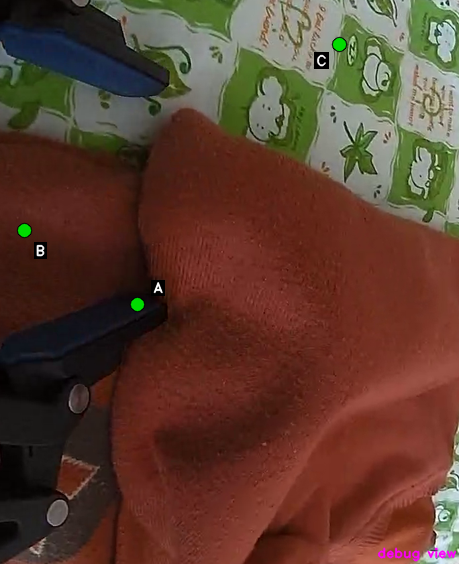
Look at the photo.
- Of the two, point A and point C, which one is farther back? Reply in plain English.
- Comparing point A with point C, the object at greater depth is point C.
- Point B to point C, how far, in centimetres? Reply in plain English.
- Point C lies at a distance from point B of about 14.3 centimeters.
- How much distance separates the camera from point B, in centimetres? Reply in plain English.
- Seen from the camera, point B lies at a depth of 10.1 centimeters.
